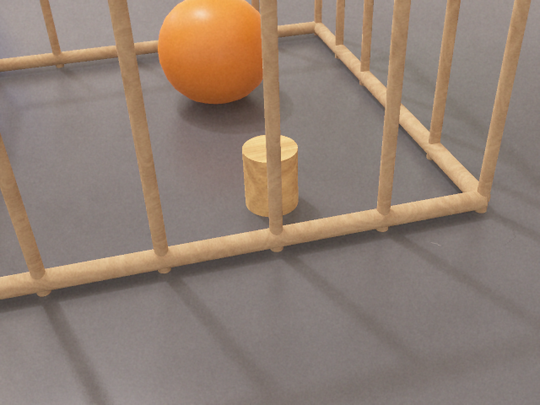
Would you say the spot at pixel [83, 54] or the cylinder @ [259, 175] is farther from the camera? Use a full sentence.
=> In terms of distance to the camera, between the spot at pixel [83, 54] and the cylinder @ [259, 175] the larger belongs to the spot at pixel [83, 54].
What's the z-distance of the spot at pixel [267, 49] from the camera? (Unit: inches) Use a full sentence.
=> The spot at pixel [267, 49] sits 8.7 in from the camera.
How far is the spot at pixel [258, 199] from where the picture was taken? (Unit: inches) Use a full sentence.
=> Seen from the camera, the spot at pixel [258, 199] lies at a depth of 11.6 in.
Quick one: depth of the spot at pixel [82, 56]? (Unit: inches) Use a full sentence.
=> In this image, the depth of the spot at pixel [82, 56] is roughly 18.1 in.
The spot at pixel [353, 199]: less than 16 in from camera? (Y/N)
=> Y.
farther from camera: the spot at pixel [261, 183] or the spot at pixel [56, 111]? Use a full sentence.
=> When the spot at pixel [261, 183] and the spot at pixel [56, 111] are compared by camera distance, the farther is the spot at pixel [56, 111].
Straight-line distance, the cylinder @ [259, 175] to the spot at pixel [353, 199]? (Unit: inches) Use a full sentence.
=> The cylinder @ [259, 175] and the spot at pixel [353, 199] are 2.1 in apart.
